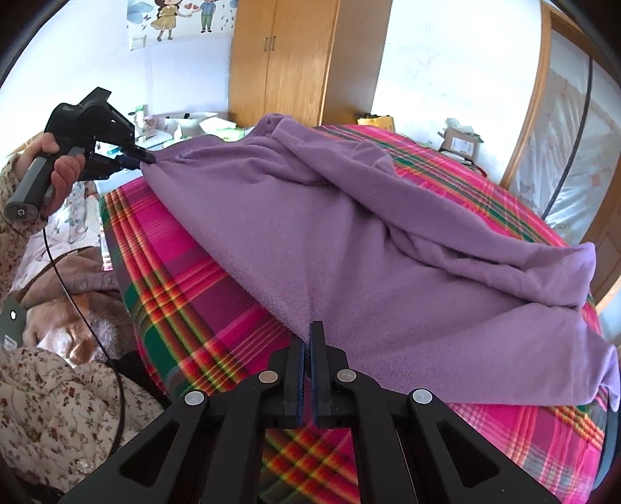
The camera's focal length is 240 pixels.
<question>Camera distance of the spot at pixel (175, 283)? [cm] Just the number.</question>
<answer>15.9</answer>
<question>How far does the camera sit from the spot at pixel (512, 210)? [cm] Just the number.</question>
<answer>38.6</answer>
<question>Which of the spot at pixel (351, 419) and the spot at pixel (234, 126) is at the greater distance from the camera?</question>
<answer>spot at pixel (234, 126)</answer>
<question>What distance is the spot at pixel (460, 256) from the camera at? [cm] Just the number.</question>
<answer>18.8</answer>
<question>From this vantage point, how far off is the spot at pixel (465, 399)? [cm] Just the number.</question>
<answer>11.5</answer>
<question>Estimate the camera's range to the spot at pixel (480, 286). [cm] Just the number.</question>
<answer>17.9</answer>
